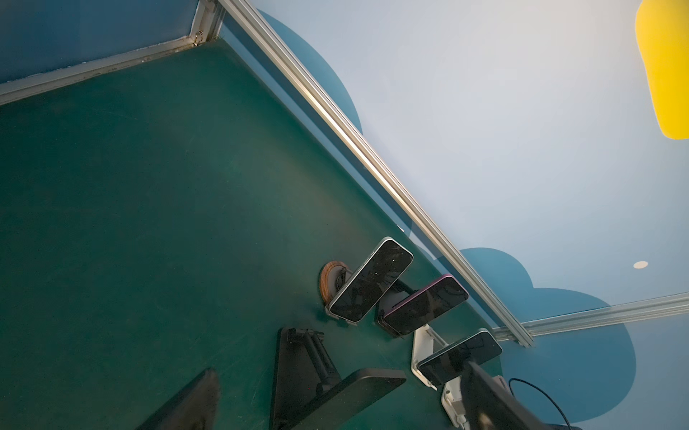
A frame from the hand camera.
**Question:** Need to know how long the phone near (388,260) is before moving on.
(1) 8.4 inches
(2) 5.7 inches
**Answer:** (2)

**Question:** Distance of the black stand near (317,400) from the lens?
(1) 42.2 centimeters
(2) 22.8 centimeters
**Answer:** (2)

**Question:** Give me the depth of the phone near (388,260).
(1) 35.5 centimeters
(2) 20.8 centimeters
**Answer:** (1)

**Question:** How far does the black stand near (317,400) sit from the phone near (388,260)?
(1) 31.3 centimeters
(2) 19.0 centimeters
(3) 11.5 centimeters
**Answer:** (2)

